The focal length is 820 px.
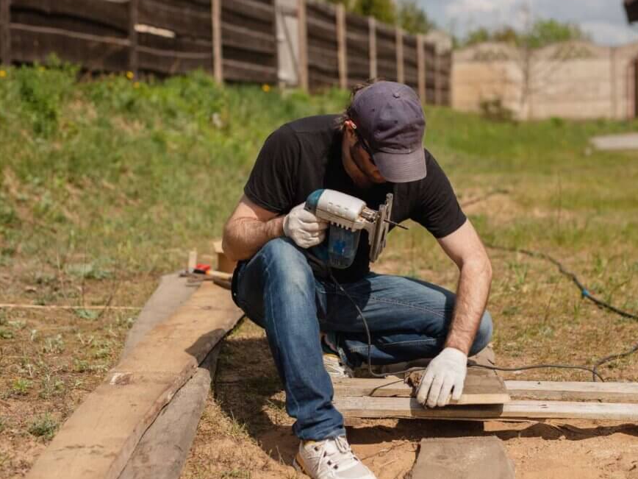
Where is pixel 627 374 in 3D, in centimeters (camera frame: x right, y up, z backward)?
(136, -59, -361)

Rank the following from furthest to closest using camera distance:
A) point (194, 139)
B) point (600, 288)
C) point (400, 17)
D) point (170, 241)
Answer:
point (400, 17) > point (194, 139) > point (170, 241) > point (600, 288)

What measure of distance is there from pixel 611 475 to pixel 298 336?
44.4 inches

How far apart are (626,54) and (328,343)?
919 inches

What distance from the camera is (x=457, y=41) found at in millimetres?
39783

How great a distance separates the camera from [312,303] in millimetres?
2814

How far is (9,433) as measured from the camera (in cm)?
276

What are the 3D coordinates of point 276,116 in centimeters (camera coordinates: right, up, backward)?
(-59, 173, -1162)

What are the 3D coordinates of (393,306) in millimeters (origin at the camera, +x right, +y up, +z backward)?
(298, -267, -3285)

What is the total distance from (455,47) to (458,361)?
122 ft

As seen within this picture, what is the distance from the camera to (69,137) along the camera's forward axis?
24.4 ft

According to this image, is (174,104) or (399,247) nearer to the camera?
(399,247)

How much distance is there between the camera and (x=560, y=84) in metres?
24.7

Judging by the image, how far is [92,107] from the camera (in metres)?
8.24

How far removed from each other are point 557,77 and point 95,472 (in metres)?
24.3

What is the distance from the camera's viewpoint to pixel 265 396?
345 centimetres

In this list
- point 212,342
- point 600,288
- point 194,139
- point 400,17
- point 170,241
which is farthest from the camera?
point 400,17

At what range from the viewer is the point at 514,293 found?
16.0ft

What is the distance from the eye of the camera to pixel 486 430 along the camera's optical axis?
122 inches

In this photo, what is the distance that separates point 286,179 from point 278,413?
0.94m

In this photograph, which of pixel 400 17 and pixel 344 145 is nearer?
pixel 344 145

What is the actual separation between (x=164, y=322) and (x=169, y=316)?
0.76 ft
